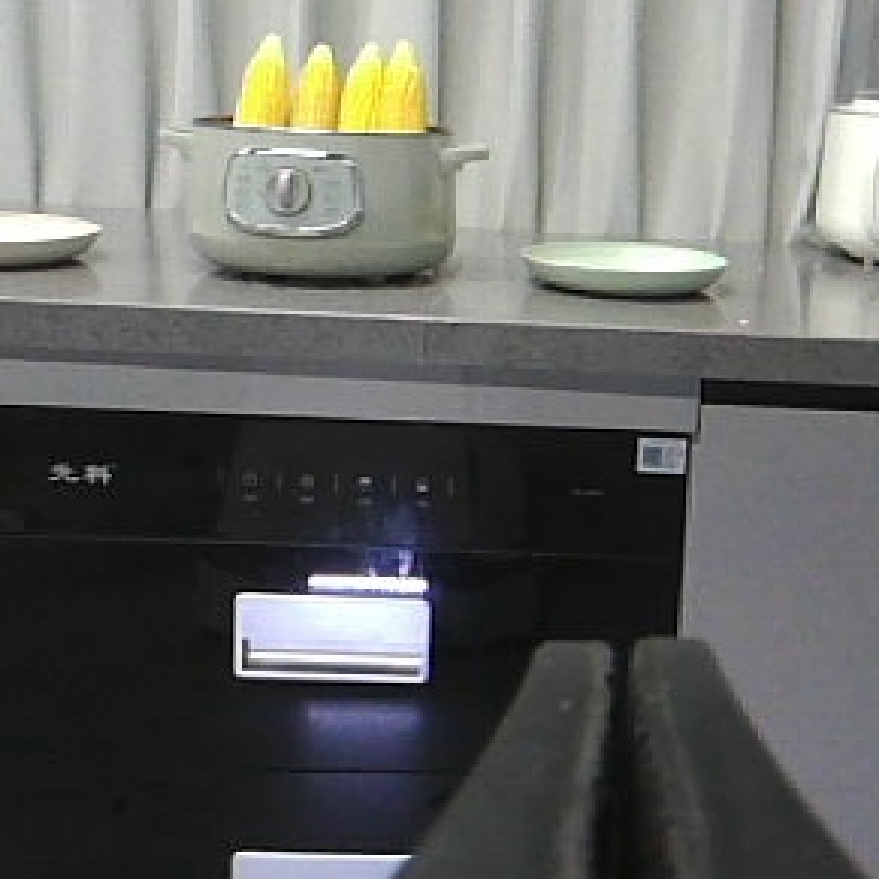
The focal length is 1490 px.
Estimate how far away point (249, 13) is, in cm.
178.3
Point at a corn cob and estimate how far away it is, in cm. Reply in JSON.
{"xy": [261, 107], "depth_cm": 141.4}
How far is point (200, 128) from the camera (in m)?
1.332
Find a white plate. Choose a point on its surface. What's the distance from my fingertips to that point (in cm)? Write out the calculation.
Where the fingertips would meet: pixel (628, 749), depth ~ 12.0 cm
White plate: pixel (672, 276), depth ~ 133.1 cm
Ahead = object depth - fingertip depth = 133.1 - 12.0 = 121.1 cm
Right of the fingertips ~ 4.0 cm
Down from the fingertips ~ -12.1 cm
Total distance = sqrt(ahead**2 + right**2 + down**2) = sqrt(121.1**2 + 4.0**2 + (-12.1)**2) = 121.8 cm
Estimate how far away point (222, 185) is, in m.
1.297
